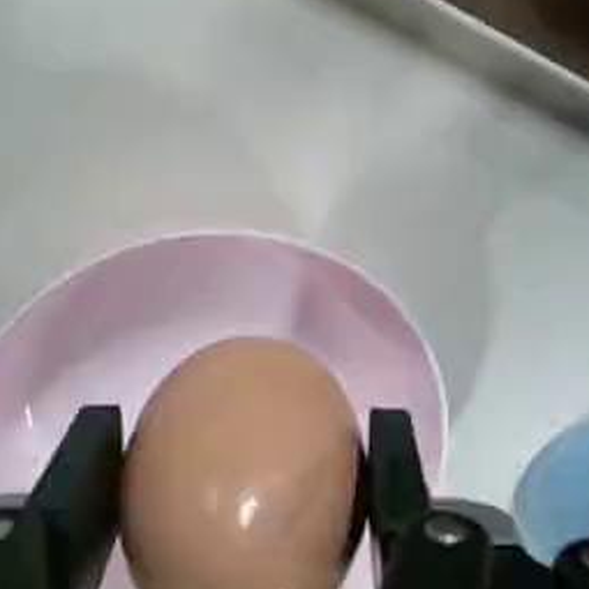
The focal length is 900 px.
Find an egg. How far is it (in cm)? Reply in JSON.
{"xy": [241, 453], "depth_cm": 12.9}
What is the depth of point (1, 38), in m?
0.220
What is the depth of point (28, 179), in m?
0.229
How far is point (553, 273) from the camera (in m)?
0.274
